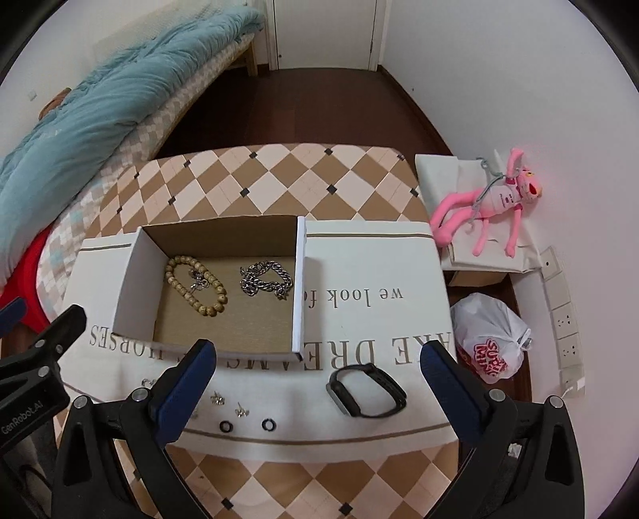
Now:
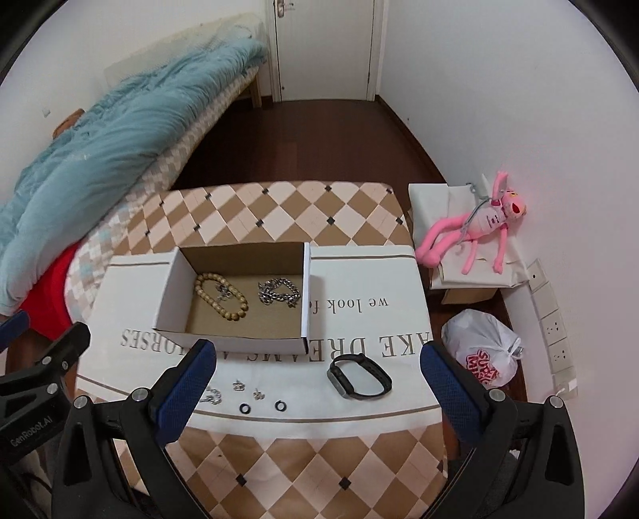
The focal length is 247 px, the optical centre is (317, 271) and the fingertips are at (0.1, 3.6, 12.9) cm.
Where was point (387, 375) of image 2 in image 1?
[401, 389]
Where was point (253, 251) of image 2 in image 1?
[234, 227]
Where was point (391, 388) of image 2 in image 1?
[406, 404]
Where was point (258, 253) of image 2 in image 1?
[241, 229]
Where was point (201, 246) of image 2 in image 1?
[172, 223]
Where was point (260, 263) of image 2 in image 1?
[243, 242]
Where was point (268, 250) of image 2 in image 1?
[254, 226]
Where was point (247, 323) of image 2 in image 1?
[227, 319]
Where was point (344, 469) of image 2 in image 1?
[345, 494]
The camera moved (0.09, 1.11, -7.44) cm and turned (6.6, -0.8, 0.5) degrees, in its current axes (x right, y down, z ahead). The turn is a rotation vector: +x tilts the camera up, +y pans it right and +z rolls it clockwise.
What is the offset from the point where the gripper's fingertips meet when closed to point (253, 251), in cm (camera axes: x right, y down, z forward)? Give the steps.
In image 1: (234, 227)
Lens distortion: too large to triangulate
Depth by eye ≈ 30.7 cm
Right of the camera ≈ -8.2 cm
Down from the camera ≈ -2.5 cm
From the fingertips = (right, down, depth) − fingertips = (-8.2, -2.5, 30.7) − (0.1, 3.6, 12.9) = (-8.3, -6.1, 17.8) cm
Between the fingers? no
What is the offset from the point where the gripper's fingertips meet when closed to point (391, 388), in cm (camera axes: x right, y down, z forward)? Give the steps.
In image 1: (406, 404)
Lens distortion: too large to triangulate
Depth by eye ≈ 25.6 cm
Right of the camera ≈ 8.7 cm
Down from the camera ≈ 13.6 cm
From the fingertips = (right, down, depth) − fingertips = (8.7, 13.6, 25.6) − (0.1, 3.6, 12.9) = (8.6, 10.0, 12.7) cm
Between the fingers? no
